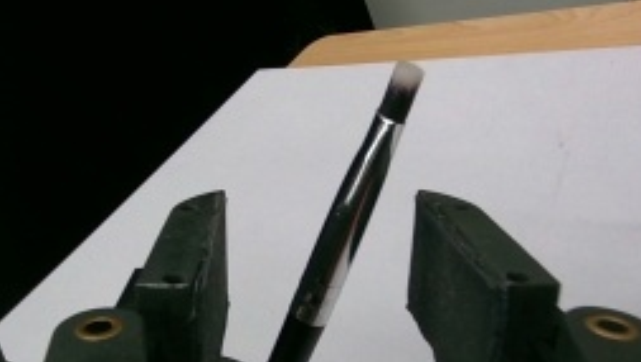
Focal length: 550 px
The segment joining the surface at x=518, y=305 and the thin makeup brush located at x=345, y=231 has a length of three centimetres.
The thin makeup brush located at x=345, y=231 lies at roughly nine centimetres from the camera.
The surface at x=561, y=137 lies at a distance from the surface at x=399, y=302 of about fourteen centimetres.
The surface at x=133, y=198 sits fifty-one centimetres from the camera.
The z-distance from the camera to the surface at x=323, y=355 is twenty-eight centimetres.
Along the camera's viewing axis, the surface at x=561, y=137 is thirty-three centimetres out.
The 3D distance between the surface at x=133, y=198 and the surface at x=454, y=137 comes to thirty centimetres.
